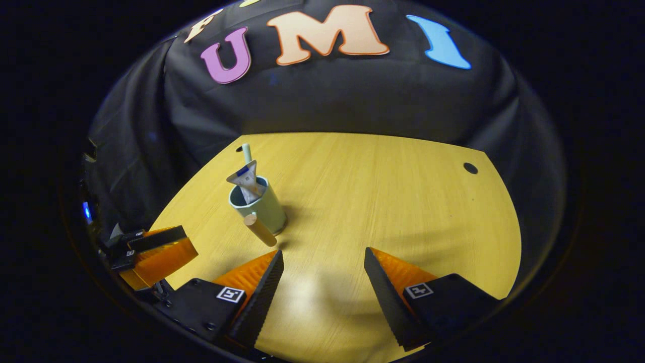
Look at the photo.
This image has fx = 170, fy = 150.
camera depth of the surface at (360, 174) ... 407 mm
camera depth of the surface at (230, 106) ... 555 mm
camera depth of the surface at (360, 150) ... 485 mm
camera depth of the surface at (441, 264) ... 201 mm
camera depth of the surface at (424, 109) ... 400 mm
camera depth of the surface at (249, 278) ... 89 mm
